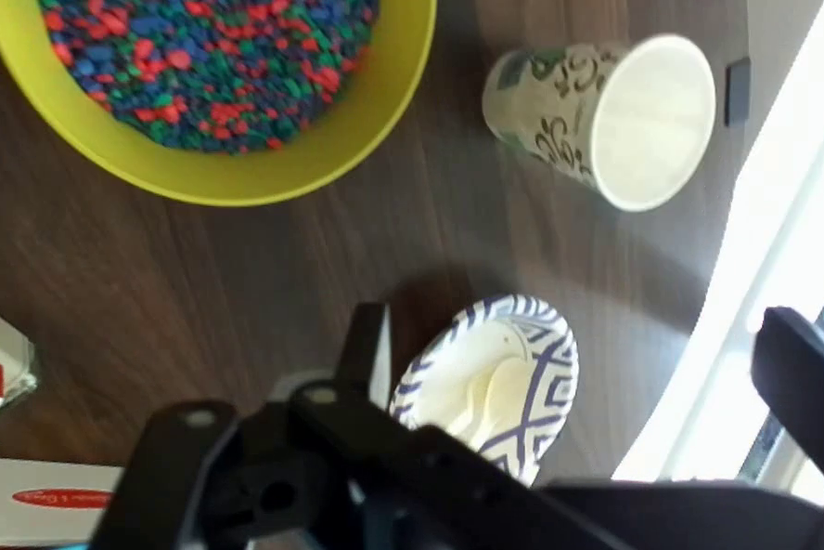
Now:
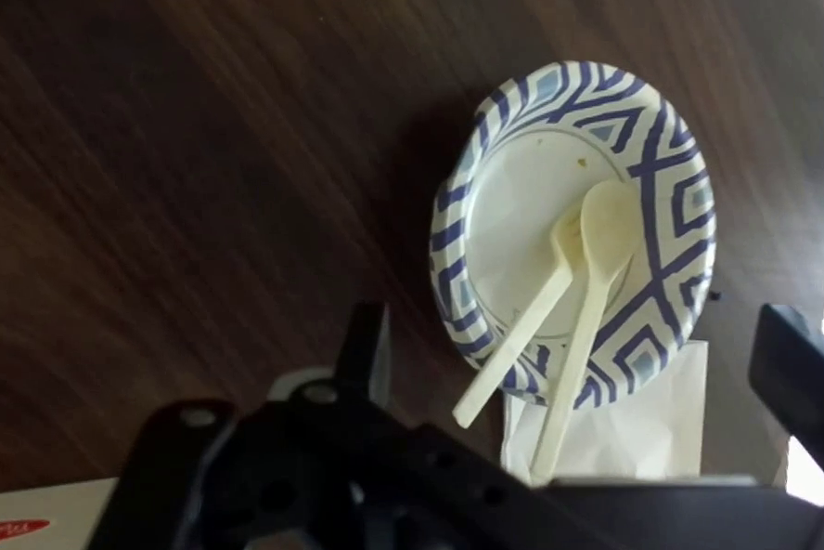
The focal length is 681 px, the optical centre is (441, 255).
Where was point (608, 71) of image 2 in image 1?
[542, 307]
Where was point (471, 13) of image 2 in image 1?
[475, 237]
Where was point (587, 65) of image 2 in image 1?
[531, 301]
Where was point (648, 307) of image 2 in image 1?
[510, 442]
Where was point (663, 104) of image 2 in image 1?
[567, 331]
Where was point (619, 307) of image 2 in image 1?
[494, 436]
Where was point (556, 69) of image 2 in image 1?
[511, 301]
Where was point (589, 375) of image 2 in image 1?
hidden
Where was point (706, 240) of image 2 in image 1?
[560, 415]
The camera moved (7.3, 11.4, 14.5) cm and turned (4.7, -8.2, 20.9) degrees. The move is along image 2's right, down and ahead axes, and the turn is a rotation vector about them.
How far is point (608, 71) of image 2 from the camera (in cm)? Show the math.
In image 1: (542, 307)
Lens distortion: small
With the camera's turn undone = (542, 307) rotated by (-4.7, 8.2, -20.9) degrees = (666, 306)
Parallax in y = 306 − 71 = 235 px
Pixels from centre = 306 − 255 = 51 px
Depth = (focal length × move down − pixels from centre × move ahead) / parallax = (681 × 11.4 − 51 × 14.5) / 235 = (7763.4 − 739.5) / 235 = 7023.9 / 235 = 29.9 cm
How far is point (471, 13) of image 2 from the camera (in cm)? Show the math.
In image 1: (475, 237)
Lens distortion: small
With the camera's turn undone = (475, 237) rotated by (-4.7, 8.2, -20.9) degrees = (573, 263)
Parallax in y = 263 − 13 = 250 px
Pixels from centre = 263 − 255 = 8 px
Depth = (focal length × move down − pixels from centre × move ahead) / parallax = (681 × 11.4 − 8 × 14.5) / 250 = (7763.4 − 116) / 250 = 7647.4 / 250 = 30.6 cm
